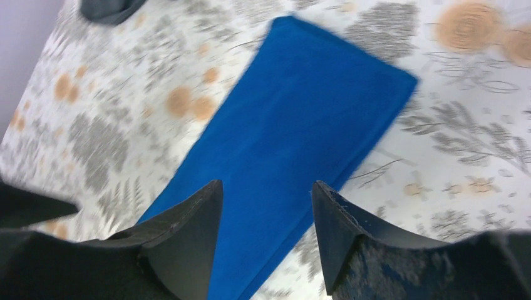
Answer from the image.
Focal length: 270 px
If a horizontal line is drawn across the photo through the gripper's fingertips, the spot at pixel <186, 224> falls below it.
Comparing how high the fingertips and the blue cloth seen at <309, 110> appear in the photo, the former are lower.
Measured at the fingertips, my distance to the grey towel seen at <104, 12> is 40.3 cm.
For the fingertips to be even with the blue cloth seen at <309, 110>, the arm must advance 10.5 cm.
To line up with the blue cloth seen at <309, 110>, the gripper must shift right.
